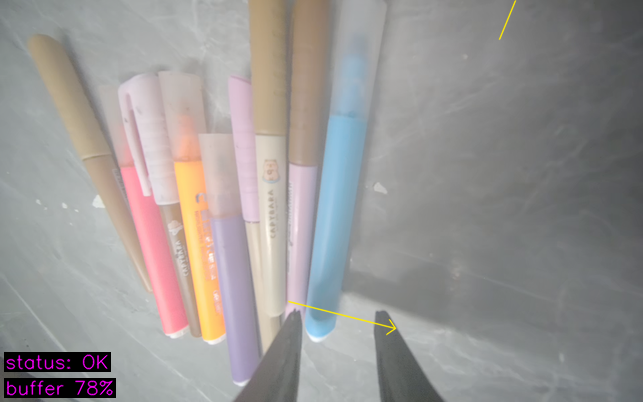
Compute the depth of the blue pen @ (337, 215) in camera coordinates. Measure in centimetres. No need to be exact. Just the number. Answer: 9
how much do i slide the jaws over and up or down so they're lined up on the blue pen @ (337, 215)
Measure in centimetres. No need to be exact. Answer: right by 0; up by 4
